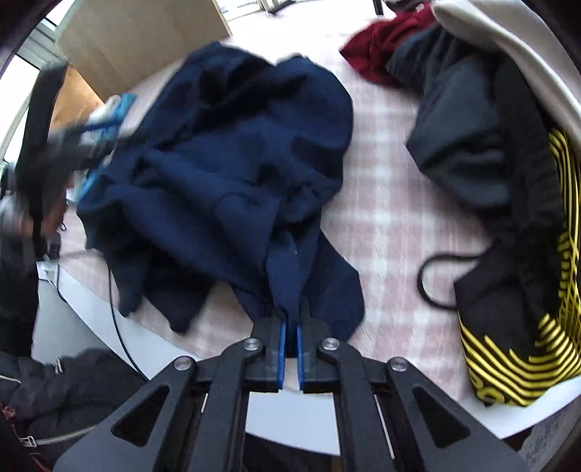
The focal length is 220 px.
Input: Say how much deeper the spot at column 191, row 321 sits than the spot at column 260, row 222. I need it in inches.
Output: 3.0
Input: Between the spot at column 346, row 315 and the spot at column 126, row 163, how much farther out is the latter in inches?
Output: 1.8
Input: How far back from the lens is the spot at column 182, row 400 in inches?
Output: 1.9
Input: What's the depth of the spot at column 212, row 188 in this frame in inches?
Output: 5.7
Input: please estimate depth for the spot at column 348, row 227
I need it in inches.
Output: 7.0
